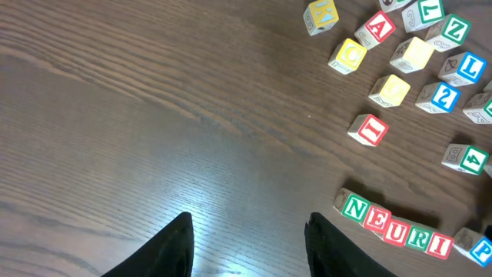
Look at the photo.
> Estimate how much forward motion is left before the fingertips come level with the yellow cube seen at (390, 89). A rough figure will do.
around 23 cm
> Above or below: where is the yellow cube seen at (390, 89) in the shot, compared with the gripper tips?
above
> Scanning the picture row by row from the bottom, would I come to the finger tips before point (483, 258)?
no
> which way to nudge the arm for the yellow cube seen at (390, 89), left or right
right
